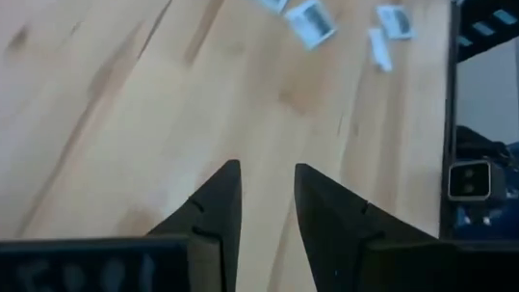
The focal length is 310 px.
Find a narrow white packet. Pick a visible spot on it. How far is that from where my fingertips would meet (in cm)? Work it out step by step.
Where the fingertips would meet: at (272, 175), depth ~ 11.0 cm
Narrow white packet: at (310, 20), depth ~ 35.8 cm
Ahead = object depth - fingertip depth = 35.8 - 11.0 = 24.8 cm
Right of the fingertips ~ 6.7 cm
Down from the fingertips ~ -13.4 cm
Distance = sqrt(ahead**2 + right**2 + down**2) = sqrt(24.8**2 + 6.7**2 + (-13.4)**2) = 29.0 cm
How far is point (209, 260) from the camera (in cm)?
4.9
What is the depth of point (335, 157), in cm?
31.8
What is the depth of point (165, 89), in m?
0.270
